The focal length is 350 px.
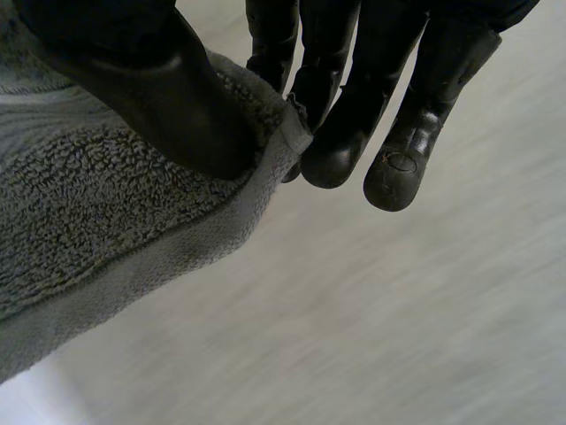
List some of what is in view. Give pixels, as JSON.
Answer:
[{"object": "towel", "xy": [96, 230]}]

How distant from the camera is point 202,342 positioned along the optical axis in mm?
534

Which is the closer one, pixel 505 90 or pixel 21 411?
pixel 21 411

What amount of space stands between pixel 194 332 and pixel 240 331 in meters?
0.07

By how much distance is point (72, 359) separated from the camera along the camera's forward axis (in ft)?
1.71

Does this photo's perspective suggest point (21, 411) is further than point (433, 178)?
No

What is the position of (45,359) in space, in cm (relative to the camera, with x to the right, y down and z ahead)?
(-35.1, 22.5, 51.7)

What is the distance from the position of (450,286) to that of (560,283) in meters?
0.19

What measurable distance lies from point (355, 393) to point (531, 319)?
12.49 inches

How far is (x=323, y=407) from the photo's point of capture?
0.54 metres

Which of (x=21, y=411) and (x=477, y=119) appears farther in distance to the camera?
(x=477, y=119)

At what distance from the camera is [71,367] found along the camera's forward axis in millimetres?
519

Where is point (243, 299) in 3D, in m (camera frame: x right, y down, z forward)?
(-0.056, 0.139, 0.540)

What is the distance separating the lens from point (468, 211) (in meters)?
0.57

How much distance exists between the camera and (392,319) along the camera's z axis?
55.4 centimetres

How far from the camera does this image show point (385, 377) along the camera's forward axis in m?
0.55

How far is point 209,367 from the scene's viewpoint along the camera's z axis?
533 mm

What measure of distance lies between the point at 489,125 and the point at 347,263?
0.33m
